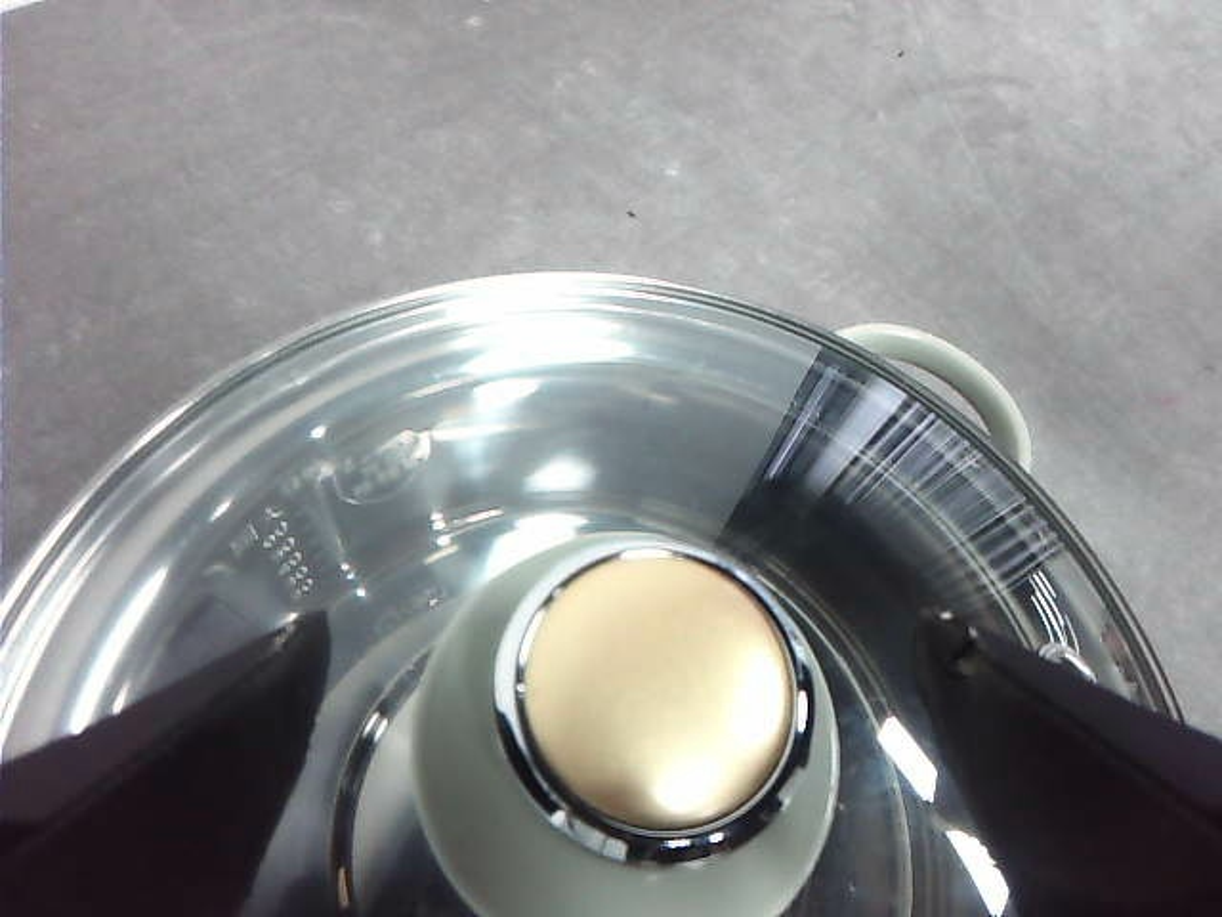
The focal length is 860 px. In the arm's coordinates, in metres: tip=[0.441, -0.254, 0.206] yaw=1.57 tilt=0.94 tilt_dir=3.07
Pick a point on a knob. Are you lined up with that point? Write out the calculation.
Knob: at (659, 698)
Going straight down, the gripper lands at: (624, 634)
Gap right in the picture ≈ 0.005 m
Gap up in the picture ≈ -0.010 m
Picture right, in the arm's axes = (cos(yaw), sin(yaw)) = (cos(1.57), sin(1.57)) = (0.001, 1.000)
Picture up, in the arm's axes = (-sin(yaw), cos(yaw)) = (-1.000, 0.001)
Move = gap right · picture right + gap up · picture up = 0.005 · (0.001, 1.000) + (-0.010) · (-1.000, 0.001) = (0.010, 0.005) m
Target = tip + move = (0.441, -0.254) + (0.010, 0.005) = (0.451, -0.249) m
Distance to move = √(0.010² + 0.005²) = 0.011 m
Lined up (within 0.02 m)? 0.011 < 0.02, so yes
